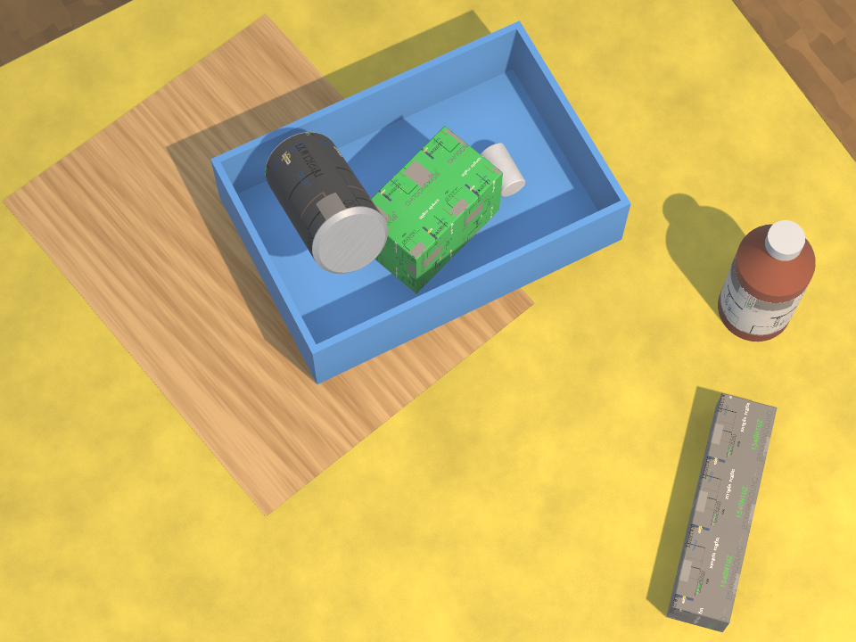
What's the depth of the cylinder near x=506, y=167 in this frame (meters)? Answer: ~1.6 m
Judging from the image, how far is pixel x=365, y=155 from the can near x=325, y=202 (meters)? Answer: ~0.2 m
Give me the depth of the box near x=721, y=513. Use meters. Answer: ~1.5 m
What's the distance from my viewpoint to the can near x=325, y=202 (meters)? Answer: ~1.5 m
